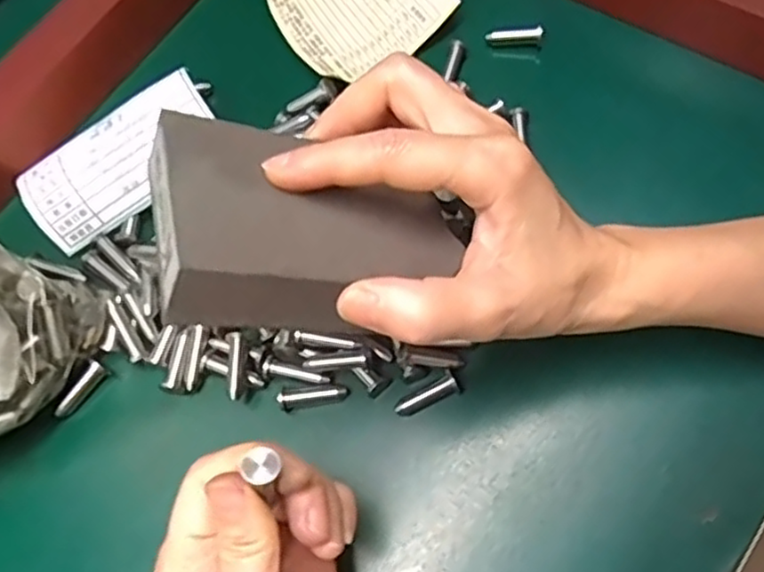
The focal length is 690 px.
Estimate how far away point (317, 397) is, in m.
0.311
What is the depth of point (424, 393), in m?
0.305
